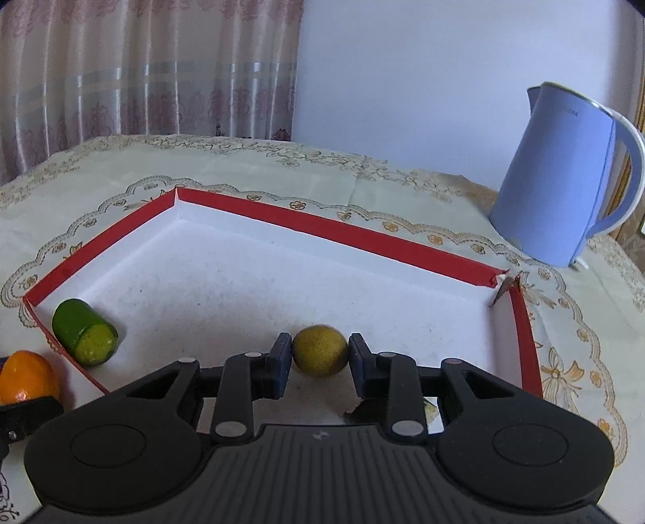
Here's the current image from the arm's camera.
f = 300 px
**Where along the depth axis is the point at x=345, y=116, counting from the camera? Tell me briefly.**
Looks like 1061 millimeters.

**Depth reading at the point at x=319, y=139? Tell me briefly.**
Looks like 1176 millimeters.

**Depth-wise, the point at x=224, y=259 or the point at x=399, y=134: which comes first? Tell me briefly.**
The point at x=224, y=259, I think.

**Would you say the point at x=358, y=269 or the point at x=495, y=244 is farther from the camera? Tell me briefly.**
It's the point at x=495, y=244.

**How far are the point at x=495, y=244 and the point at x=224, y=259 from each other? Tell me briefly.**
Somewhere around 314 millimeters.

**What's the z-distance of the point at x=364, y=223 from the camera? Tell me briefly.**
It's about 315 millimeters away.

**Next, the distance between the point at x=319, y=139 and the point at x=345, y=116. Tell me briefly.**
Close to 162 millimeters.

